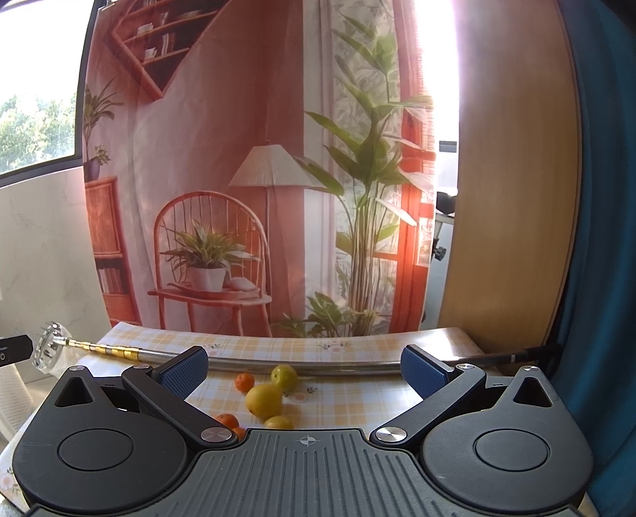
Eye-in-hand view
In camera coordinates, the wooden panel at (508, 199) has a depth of 0.53 meters.
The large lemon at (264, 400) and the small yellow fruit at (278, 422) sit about 0.05 meters from each other.
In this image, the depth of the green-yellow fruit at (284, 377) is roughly 0.49 meters.
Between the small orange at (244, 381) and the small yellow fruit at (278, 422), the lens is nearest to the small yellow fruit.
